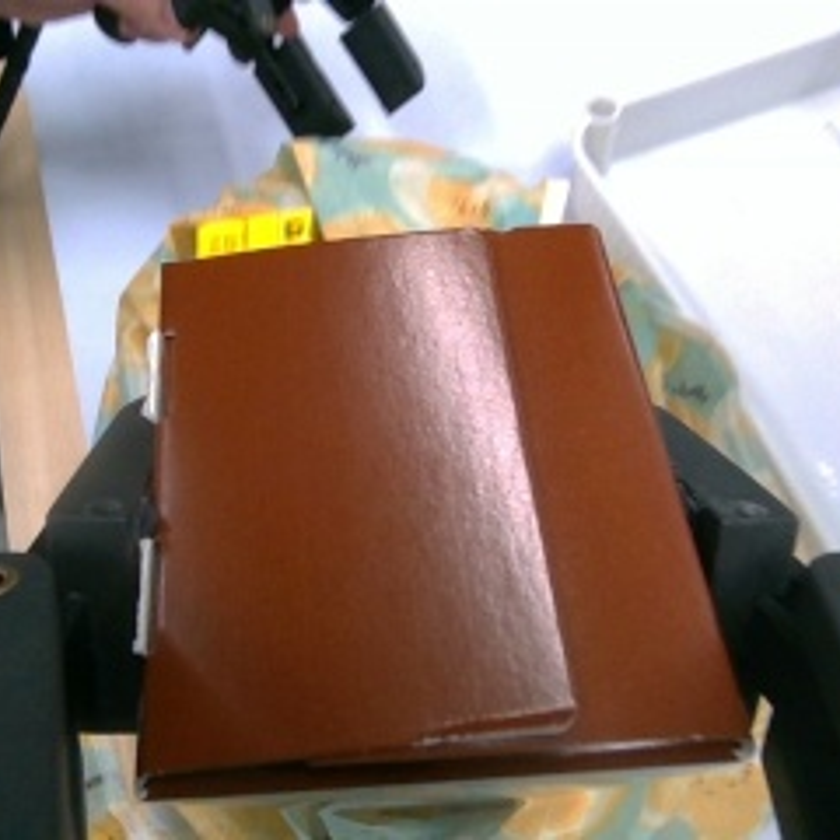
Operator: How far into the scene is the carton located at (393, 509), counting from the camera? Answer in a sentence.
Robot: The range from the camera to the carton located at (393, 509) is 80 mm.
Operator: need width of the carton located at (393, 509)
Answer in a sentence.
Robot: To fit around the carton located at (393, 509), the fingers should spread 55 mm.
